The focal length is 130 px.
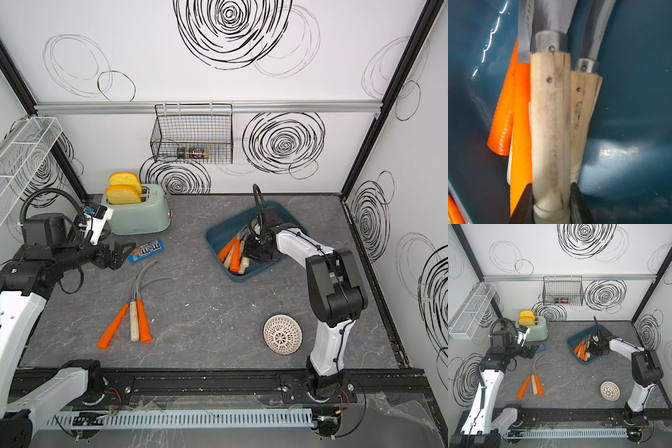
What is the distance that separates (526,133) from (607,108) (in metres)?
0.068

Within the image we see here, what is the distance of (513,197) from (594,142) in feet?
0.289

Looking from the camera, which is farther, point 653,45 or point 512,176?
point 512,176

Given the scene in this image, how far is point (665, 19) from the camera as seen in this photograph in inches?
3.37

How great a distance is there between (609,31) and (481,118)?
167 mm

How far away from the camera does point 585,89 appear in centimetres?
9.4

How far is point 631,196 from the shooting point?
0.118 meters

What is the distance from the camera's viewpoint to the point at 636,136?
0.107m

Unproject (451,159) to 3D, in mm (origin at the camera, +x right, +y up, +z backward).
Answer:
(-112, -46, -131)

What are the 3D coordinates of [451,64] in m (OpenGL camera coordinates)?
(-0.122, 0.050, -0.144)

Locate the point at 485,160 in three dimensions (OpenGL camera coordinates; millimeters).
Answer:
(-88, -53, -151)

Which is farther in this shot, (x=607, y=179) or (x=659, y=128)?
(x=607, y=179)

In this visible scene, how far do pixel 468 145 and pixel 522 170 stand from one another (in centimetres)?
8.2

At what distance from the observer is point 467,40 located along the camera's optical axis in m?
0.136

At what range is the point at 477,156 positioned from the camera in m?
0.148

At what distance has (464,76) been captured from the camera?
6.36 inches

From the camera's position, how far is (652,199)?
110 mm

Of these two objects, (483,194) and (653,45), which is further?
(483,194)

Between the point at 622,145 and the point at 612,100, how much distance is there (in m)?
0.036

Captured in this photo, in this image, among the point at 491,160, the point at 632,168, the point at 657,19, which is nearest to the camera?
the point at 657,19

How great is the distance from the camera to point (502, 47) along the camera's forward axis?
144mm

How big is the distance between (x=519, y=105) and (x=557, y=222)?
0.256 feet

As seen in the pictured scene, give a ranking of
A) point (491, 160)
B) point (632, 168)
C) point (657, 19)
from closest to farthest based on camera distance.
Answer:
point (657, 19)
point (632, 168)
point (491, 160)
